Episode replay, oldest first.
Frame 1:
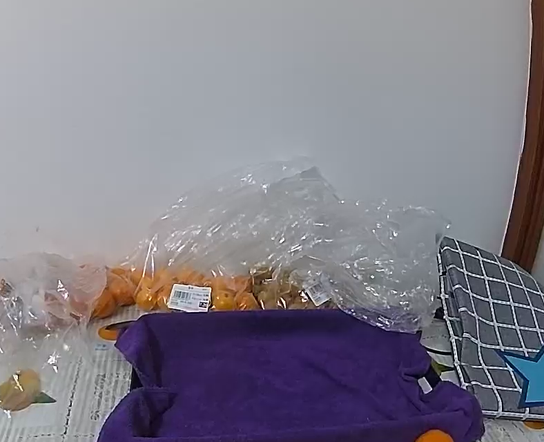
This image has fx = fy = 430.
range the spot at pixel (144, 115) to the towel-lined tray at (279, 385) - 420 mm
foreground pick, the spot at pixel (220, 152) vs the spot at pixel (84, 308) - the spot at pixel (84, 308)
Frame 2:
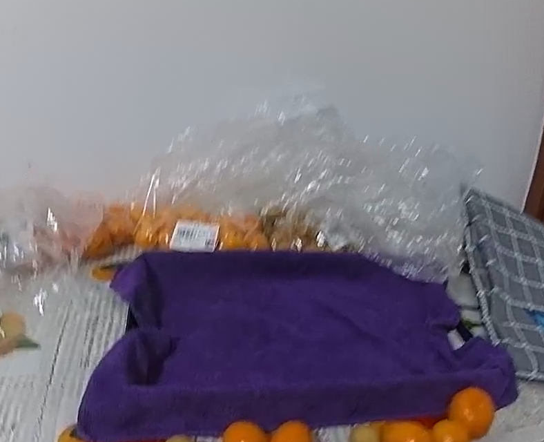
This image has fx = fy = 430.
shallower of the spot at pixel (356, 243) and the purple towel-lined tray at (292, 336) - the purple towel-lined tray at (292, 336)
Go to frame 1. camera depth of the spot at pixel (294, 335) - 519 mm
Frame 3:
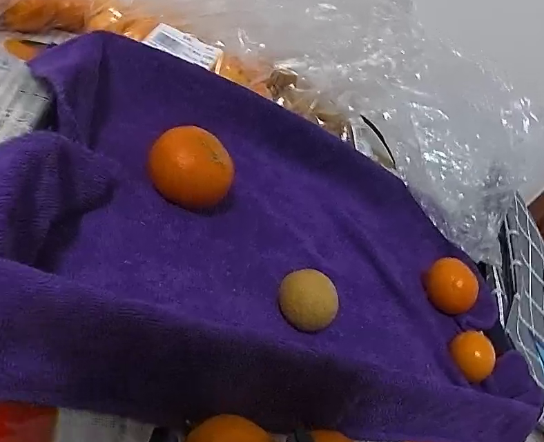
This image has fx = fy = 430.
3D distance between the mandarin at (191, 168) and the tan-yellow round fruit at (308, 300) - 78 mm
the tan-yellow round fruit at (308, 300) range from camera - 178 mm
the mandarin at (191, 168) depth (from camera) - 188 mm
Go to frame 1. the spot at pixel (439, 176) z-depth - 726 mm
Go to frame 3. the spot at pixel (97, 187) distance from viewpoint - 165 mm
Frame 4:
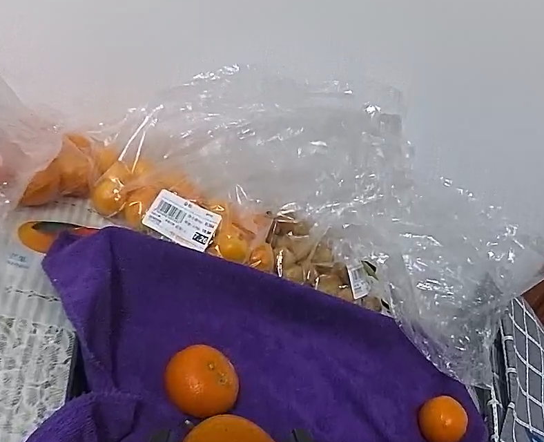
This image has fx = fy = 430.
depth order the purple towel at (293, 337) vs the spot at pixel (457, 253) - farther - the spot at pixel (457, 253)
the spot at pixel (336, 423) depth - 266 mm
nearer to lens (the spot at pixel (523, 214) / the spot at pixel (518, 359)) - the spot at pixel (518, 359)
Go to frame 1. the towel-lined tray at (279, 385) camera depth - 433 mm
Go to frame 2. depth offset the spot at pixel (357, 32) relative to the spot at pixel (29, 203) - 152 mm
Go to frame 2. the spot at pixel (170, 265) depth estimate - 445 mm
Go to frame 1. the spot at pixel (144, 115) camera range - 595 mm
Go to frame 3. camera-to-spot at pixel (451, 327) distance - 289 mm
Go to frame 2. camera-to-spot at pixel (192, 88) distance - 564 mm
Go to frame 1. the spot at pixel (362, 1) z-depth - 607 mm
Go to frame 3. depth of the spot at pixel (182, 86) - 261 mm
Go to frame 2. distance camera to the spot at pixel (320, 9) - 555 mm
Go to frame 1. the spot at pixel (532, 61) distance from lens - 680 mm
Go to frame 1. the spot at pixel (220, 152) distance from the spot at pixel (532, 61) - 628 mm
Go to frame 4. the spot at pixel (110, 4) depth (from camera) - 345 mm
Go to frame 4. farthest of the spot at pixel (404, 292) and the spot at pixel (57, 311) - the spot at pixel (404, 292)
